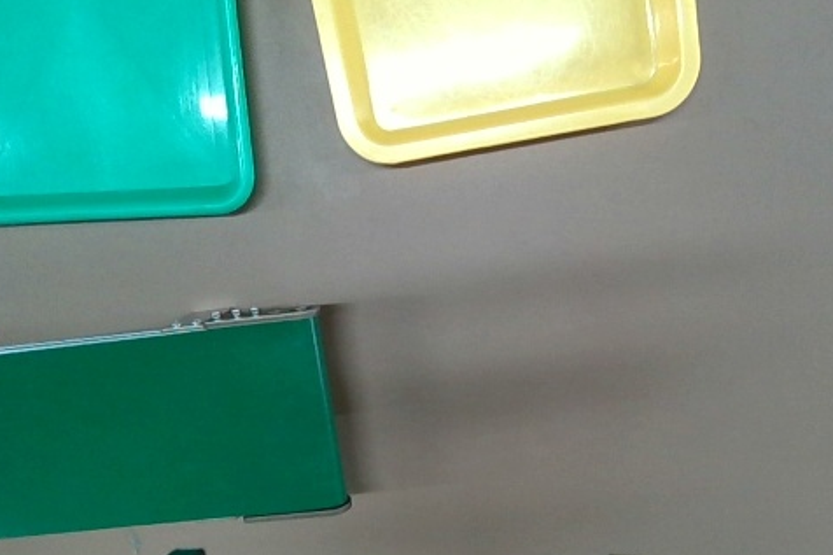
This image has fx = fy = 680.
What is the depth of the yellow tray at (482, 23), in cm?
48.1
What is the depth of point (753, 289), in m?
0.542
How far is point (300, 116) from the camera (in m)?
0.519
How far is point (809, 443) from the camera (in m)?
0.571
